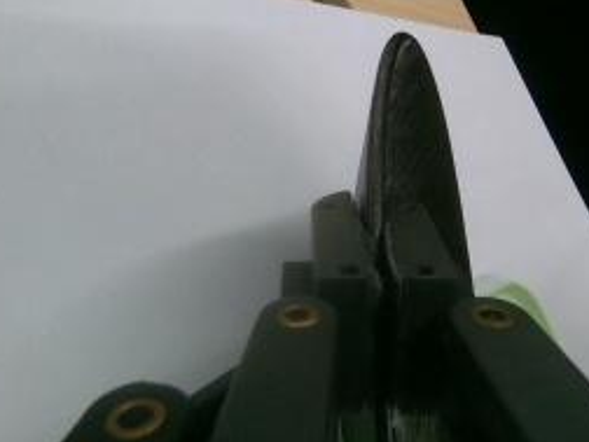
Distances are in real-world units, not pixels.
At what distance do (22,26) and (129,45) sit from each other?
0.049 metres

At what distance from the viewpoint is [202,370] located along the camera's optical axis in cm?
21.8

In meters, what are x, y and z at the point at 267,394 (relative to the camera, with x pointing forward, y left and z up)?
(0.058, 0.003, -0.020)

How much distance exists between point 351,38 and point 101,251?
10.12 inches

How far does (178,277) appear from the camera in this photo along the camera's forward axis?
227mm

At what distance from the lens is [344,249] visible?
9.2 cm

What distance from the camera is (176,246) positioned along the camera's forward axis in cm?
23.1

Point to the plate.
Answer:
[524, 300]

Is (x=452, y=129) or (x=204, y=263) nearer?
(x=204, y=263)

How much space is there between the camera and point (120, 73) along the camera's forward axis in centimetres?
24.6

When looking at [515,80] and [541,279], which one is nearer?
[541,279]

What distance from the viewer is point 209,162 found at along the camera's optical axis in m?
0.259

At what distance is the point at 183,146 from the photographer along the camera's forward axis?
0.253 metres

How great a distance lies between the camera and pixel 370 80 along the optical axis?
0.373m

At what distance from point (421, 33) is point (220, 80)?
0.246 meters

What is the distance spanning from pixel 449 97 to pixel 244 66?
21.9 cm

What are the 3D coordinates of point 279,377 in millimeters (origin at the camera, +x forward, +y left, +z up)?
(61, 2, -19)
